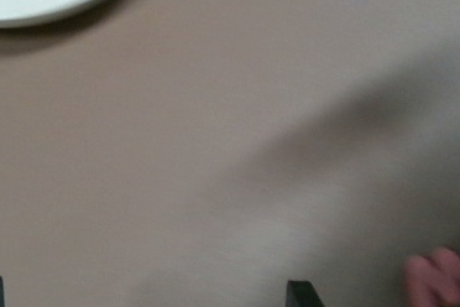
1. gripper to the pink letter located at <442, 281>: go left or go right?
I'm going with right.
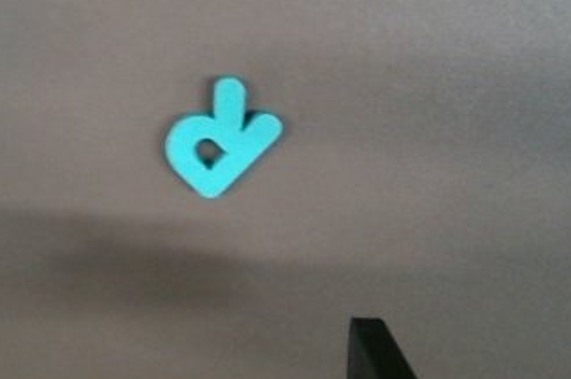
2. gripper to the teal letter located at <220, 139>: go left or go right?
I'm going with right.
